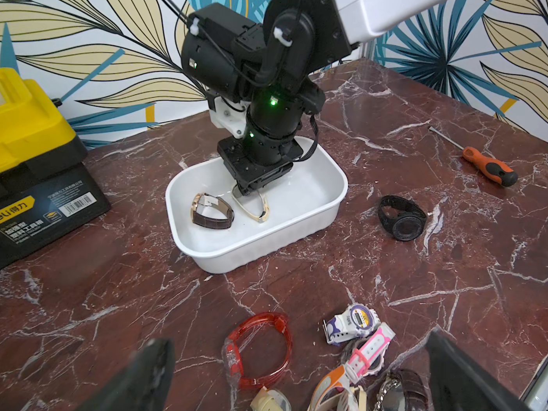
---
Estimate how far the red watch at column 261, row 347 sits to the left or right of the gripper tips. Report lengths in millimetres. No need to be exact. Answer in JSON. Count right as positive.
{"right_mm": -44}

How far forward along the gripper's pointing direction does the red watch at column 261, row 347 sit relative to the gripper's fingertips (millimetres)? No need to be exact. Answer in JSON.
{"value_mm": 135}

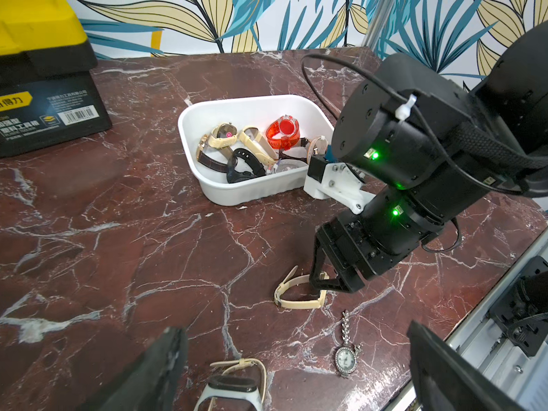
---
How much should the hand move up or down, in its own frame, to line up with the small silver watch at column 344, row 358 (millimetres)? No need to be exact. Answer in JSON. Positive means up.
{"up_mm": -192}

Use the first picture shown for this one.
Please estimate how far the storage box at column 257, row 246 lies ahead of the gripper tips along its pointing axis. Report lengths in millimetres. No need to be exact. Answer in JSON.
{"value_mm": 222}

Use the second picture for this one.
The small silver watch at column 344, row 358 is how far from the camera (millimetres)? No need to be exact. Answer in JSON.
{"value_mm": 277}

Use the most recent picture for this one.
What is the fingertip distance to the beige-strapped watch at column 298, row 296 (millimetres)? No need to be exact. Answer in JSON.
{"value_mm": 224}

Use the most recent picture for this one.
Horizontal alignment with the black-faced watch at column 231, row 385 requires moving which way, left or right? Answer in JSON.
{"value": "left"}

